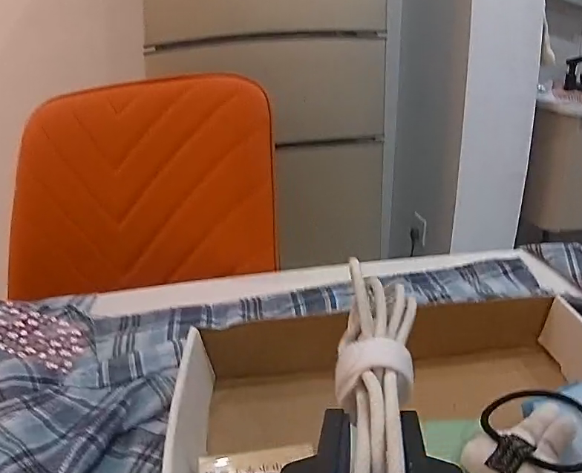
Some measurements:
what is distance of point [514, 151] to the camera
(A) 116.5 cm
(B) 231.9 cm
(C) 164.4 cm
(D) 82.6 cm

A

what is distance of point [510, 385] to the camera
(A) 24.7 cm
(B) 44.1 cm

A

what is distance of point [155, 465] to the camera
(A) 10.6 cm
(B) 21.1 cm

B

